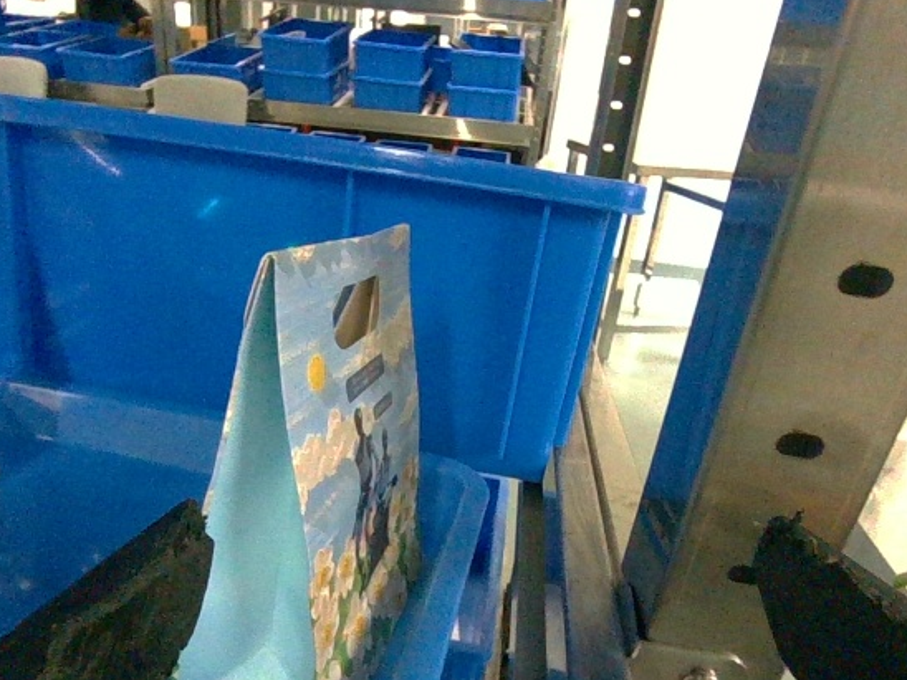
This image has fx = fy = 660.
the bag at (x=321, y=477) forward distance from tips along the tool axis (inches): 2.8
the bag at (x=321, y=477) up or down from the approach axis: down
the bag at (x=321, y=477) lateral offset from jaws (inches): left: 1.5
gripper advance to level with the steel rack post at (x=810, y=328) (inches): 3.2
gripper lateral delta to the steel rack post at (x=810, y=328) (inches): right: 3.5
